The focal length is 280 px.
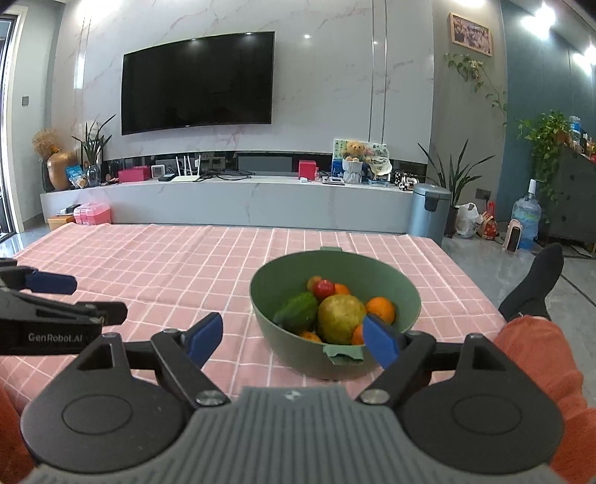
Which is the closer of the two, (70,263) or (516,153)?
(70,263)

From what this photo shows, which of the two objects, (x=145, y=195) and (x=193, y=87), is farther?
(x=145, y=195)

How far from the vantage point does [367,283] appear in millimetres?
378

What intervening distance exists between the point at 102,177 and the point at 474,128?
10.273ft

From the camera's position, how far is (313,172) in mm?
1837

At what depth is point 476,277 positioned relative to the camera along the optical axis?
132.9 cm

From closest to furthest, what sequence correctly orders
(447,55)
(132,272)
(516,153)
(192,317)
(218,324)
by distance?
(218,324)
(192,317)
(132,272)
(447,55)
(516,153)

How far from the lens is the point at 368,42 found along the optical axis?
151.2 centimetres

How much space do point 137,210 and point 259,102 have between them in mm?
1174

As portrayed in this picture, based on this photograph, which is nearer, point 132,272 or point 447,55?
point 132,272

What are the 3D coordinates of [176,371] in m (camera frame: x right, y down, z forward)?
(-0.032, 0.033, 0.066)

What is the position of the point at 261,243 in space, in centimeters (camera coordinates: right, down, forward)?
(-7.1, -1.6, 60.9)

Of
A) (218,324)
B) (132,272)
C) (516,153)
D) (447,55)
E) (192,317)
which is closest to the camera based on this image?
(218,324)

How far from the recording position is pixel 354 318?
29.7 centimetres

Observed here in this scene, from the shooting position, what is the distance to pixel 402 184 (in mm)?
1806

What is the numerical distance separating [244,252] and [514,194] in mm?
2529

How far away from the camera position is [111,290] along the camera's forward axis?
15.87 inches

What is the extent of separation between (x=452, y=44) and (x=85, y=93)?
309.0cm

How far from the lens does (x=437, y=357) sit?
8.1 centimetres

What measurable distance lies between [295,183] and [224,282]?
4.536ft

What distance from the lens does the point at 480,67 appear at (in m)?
1.478

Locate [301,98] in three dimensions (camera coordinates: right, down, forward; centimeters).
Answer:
(5.7, -106.1, 173.2)

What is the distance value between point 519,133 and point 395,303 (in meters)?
2.469
